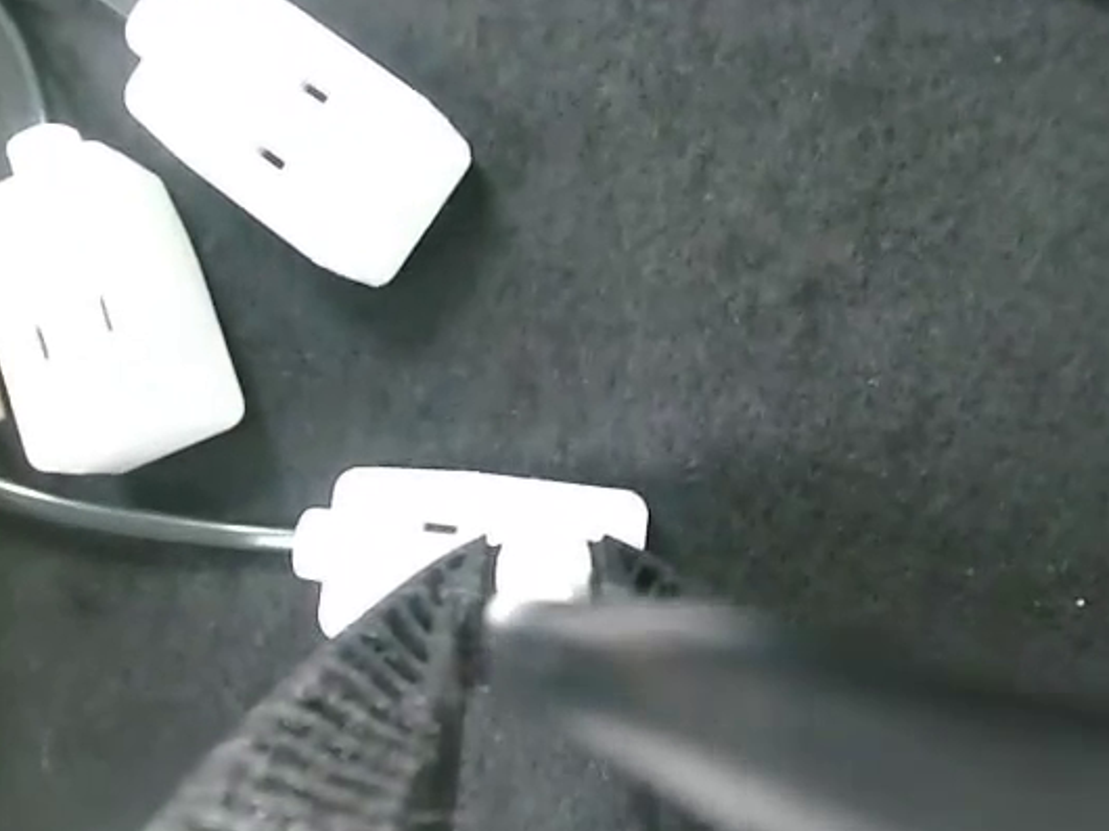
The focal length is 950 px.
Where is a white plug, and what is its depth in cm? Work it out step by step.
Position in the image: (342, 160)
Endpoints: (131, 11), (430, 222)
Size in the image = sqrt((430 - 131)^2 + (222 - 11)^2) = 366 px
Physical size: about 5.8 cm
Depth = focal length * physical size / size in the image = 950 * 5.8 / 366 = 15.1 cm
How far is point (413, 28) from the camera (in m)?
0.16
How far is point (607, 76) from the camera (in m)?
0.16
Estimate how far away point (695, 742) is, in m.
0.09
